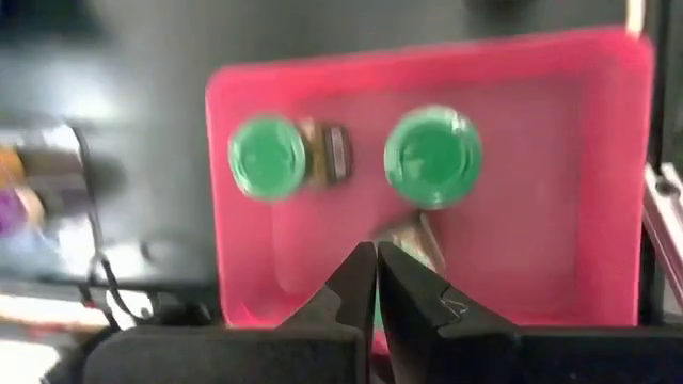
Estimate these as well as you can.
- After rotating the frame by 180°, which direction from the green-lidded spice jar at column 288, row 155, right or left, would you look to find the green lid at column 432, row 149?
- Left.
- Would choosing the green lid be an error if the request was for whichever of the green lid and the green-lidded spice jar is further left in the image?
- Yes.
